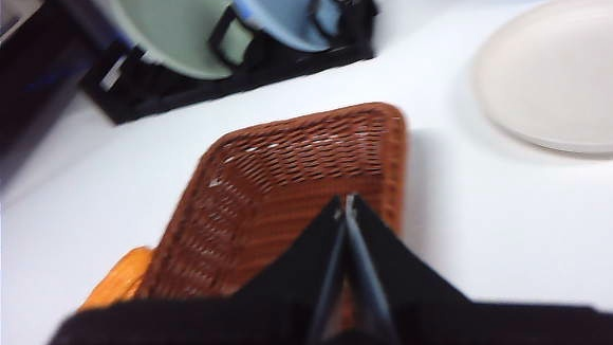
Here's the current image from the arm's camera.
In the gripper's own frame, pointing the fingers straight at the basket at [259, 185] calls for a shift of 8.5 cm to the left and 15.8 cm down.
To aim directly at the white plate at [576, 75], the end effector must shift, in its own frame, down.
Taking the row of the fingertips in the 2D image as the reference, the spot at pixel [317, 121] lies above it.
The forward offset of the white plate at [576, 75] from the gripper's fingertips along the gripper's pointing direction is 30.6 cm.
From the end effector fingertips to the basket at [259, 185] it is 35.0 cm.
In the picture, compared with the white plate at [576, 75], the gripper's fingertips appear lower.
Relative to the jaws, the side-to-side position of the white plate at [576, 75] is 20.5 cm to the right.
